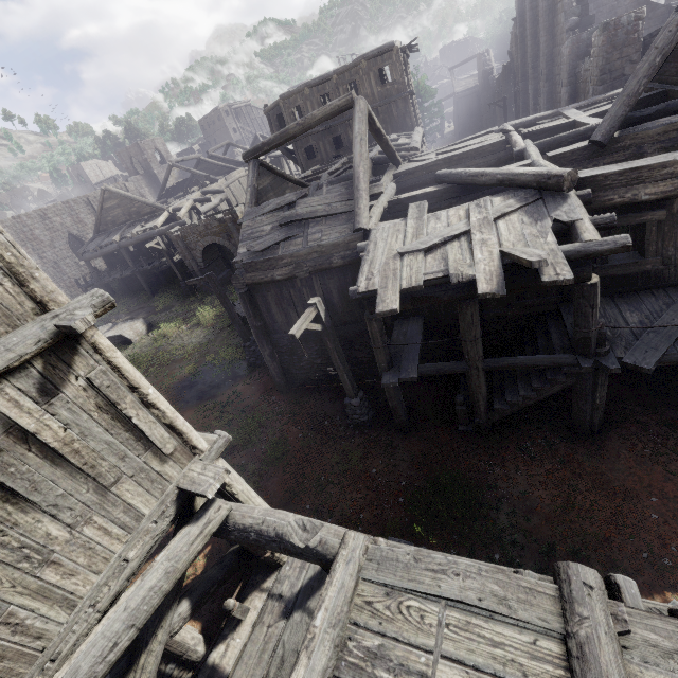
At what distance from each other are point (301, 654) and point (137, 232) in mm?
30708

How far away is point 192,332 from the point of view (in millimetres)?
21641

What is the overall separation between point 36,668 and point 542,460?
9.68 metres

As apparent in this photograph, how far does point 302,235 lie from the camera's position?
35.1 ft

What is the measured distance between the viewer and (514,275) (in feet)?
22.7

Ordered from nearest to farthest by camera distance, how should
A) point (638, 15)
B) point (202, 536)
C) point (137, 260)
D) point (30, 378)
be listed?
point (30, 378) < point (202, 536) < point (638, 15) < point (137, 260)

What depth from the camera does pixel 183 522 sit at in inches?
202

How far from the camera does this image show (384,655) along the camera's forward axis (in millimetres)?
3088

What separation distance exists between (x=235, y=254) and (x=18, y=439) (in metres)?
22.0

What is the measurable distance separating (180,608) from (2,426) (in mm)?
3713

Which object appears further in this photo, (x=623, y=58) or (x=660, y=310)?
(x=623, y=58)

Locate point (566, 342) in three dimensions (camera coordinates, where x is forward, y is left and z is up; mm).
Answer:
(8328, -5582, -91)

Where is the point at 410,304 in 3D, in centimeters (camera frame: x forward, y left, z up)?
(785, -166, 80)

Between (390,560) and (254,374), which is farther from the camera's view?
(254,374)

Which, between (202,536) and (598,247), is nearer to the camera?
(202,536)

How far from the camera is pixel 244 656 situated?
18.5 feet

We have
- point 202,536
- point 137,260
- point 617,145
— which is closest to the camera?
point 202,536

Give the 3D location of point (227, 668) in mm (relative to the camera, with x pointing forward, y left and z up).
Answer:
(5434, 1791, -5289)

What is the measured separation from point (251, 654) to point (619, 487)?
8.11 m

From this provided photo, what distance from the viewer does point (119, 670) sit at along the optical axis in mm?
4328

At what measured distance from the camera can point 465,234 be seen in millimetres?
7633

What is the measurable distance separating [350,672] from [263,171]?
15.1 m

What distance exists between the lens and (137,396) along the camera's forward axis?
15.2ft
